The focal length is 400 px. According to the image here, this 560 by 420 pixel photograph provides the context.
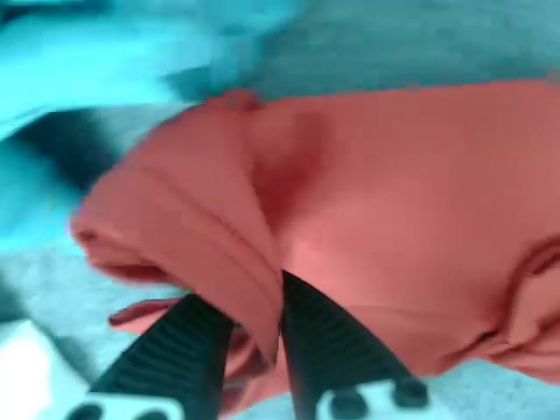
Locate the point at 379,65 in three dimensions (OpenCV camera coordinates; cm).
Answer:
(3.7, -4.8, 13.6)

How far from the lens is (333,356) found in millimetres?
89

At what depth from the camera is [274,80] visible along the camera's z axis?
13.9 cm

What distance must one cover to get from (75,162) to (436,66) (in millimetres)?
135

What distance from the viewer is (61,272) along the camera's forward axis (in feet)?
0.580

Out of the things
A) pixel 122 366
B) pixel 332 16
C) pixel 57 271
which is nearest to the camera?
pixel 122 366

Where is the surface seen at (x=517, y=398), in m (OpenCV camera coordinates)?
(0.163, 0.127, 0.263)

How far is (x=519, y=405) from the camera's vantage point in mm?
271

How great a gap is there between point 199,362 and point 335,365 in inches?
1.19

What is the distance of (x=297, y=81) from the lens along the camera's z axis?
14.0 cm

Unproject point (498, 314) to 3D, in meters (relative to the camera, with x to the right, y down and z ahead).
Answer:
(0.099, 0.047, 0.175)

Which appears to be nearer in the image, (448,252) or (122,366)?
(122,366)

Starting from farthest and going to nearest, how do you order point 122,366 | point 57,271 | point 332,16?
point 57,271
point 332,16
point 122,366

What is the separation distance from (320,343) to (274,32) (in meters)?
0.092

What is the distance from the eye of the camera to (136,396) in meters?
0.078

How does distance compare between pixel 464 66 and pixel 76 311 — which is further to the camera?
pixel 76 311

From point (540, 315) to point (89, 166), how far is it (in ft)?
0.644

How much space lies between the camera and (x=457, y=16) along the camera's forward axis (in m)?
0.126

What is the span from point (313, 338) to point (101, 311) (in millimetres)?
139

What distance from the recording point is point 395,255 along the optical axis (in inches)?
6.19

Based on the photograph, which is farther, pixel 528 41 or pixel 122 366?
pixel 528 41

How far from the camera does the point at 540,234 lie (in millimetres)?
149

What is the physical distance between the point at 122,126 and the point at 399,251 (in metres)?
0.115
